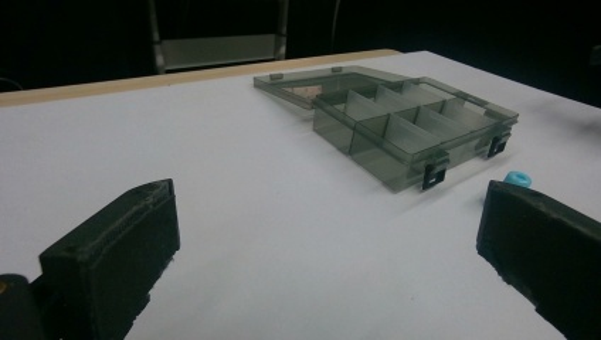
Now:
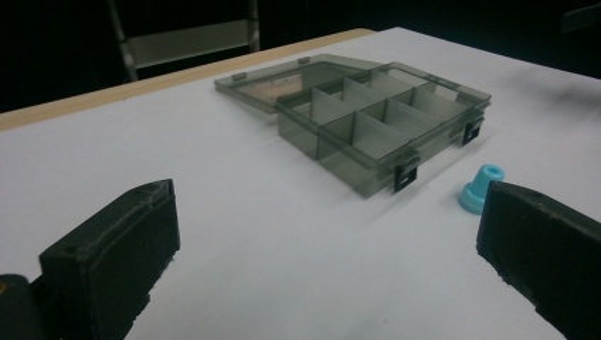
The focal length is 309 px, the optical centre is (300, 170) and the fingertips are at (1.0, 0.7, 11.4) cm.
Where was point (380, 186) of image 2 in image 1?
[409, 183]
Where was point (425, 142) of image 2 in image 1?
[456, 146]
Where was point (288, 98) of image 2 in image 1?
[326, 97]
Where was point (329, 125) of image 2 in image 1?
[366, 122]
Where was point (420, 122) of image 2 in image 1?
[449, 130]
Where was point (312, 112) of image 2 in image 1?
[347, 112]
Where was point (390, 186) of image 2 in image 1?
[418, 184]
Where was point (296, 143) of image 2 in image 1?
[330, 139]
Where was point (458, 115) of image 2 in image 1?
[487, 127]
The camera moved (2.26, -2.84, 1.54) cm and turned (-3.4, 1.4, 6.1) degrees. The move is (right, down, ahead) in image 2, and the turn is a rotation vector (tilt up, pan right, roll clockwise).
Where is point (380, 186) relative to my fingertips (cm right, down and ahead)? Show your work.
Same point in image 1: (409, 183)
Lens distortion: small
Without the rotation = (409, 183) rotated by (3.4, -1.4, -6.1) degrees = (400, 153)
Disparity in y = 153 - 186 = -33 px
Pixels from centre = 153 - 170 = -17 px
Depth = (focal length × move down - pixels from centre × move ahead) / disparity = (309 × (-2.84) - (-17) × 1.54) / (-33) = (-877.56 - (-26.18)) / (-33) = -851.38 / (-33) = 25.8 cm
Right of the camera = (x - centre x) × depth / focal length = (380 - 300) × 25.8 / 309 = 6.7 cm
Down from the camera = (y - centre y) × depth / focal length = (186 - 170) × 25.8 / 309 = 1.3 cm
Offset = (right, down, depth) - fingertips = (6.7, 1.3, 25.8) - (1.0, 0.7, 11.4) = (5.7, 0.6, 14.4) cm
Between the fingers? no
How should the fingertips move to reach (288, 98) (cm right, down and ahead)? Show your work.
Same point in image 1: (326, 97)
Lens distortion: small
Without the rotation = (326, 97) rotated by (3.4, -1.4, -6.1) degrees = (310, 75)
Disparity in y = 75 - 98 = -23 px
Pixels from centre = 75 - 170 = -95 px
Depth = (focal length × move down - pixels from centre × move ahead) / disparity = (309 × (-2.84) - (-95) × 1.54) / (-23) = (-877.56 - (-146.3)) / (-23) = -731.26 / (-23) = 31.8 cm
Right of the camera = (x - centre x) × depth / focal length = (288 - 300) × 31.8 / 309 = -1.2 cm
Down from the camera = (y - centre y) × depth / focal length = (98 - 170) × 31.8 / 309 = -7.4 cm
Offset = (right, down, depth) - fingertips = (-1.2, -7.4, 31.8) - (1.0, 0.7, 11.4) = (-2.2, -8.1, 20.4) cm
Between the fingers? no
